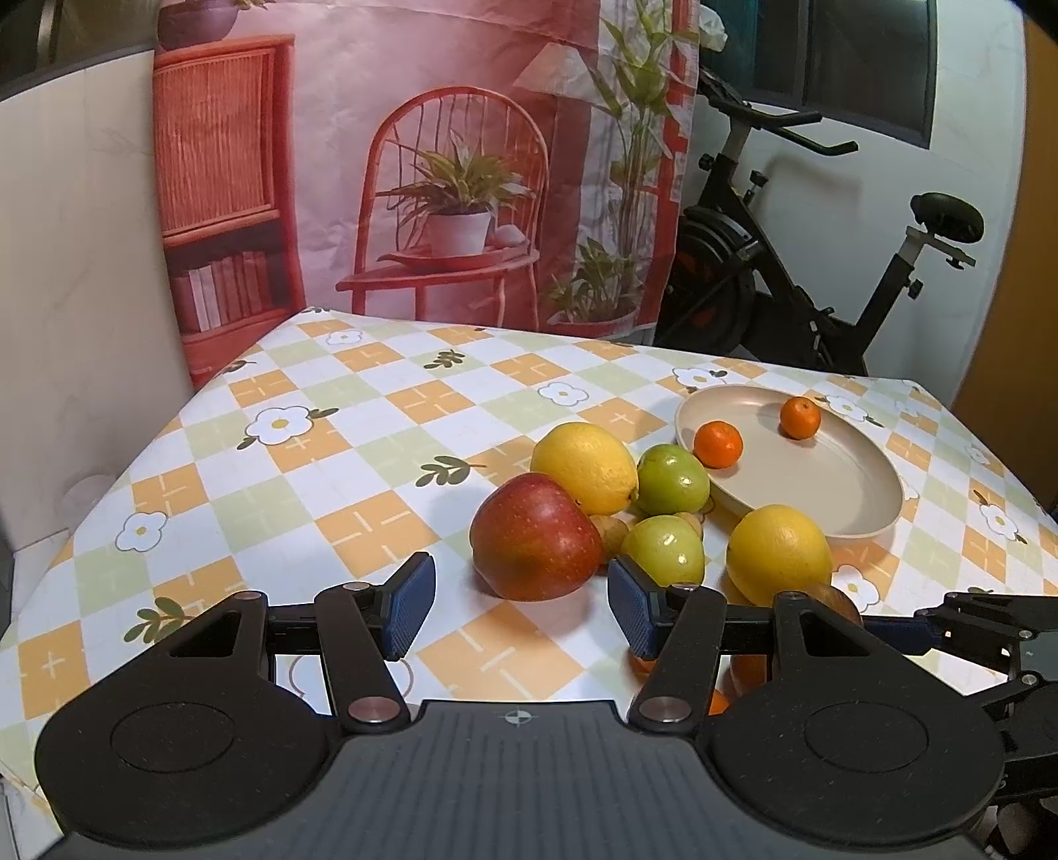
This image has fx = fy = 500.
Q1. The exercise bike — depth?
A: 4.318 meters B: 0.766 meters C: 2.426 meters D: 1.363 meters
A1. D

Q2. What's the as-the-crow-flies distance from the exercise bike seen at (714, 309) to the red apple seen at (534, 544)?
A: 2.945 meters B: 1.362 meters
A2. B

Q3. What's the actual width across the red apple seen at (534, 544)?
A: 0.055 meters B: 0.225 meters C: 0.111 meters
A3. A

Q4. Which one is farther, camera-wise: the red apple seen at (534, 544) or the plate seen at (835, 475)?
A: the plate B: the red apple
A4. A

